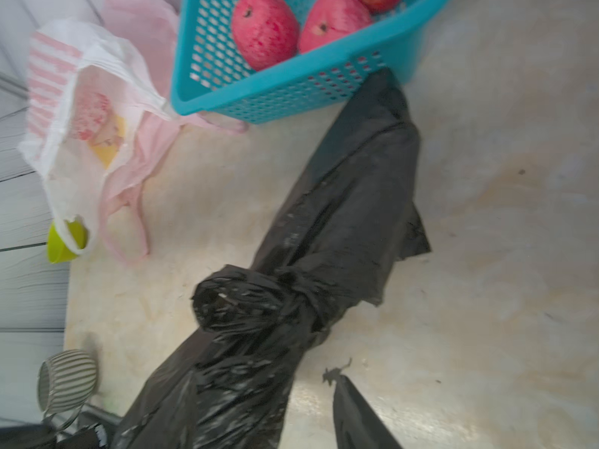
* **the teal basket seen at column 333, row 78 left-right relation to gripper:** right
* **remaining stroke from the jaw tips to the teal basket seen at column 333, row 78:** 0.178 m
* **Aim at the teal basket seen at column 333, row 78 image vertical direction:** up
